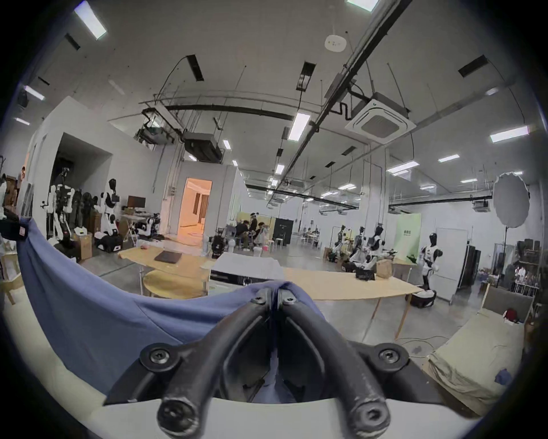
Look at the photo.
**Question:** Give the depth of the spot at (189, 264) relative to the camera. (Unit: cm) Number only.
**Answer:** 136.3

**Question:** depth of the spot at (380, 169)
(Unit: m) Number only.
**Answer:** 5.709

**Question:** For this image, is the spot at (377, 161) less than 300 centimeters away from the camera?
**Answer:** no

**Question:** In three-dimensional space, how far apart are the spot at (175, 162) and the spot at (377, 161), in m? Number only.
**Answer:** 8.199

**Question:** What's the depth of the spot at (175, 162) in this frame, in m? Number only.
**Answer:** 5.239

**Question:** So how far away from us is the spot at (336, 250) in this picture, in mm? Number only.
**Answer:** 5999

